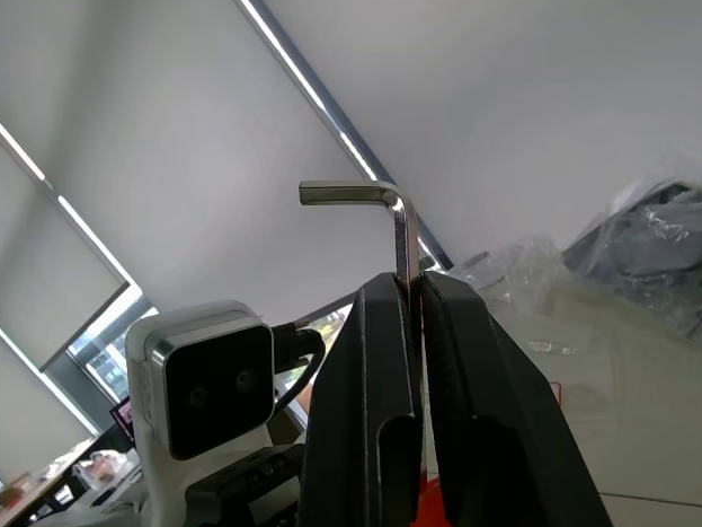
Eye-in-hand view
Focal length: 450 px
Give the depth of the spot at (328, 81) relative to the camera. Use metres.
0.899m
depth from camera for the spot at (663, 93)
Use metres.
0.654m
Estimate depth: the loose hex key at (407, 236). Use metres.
0.094m
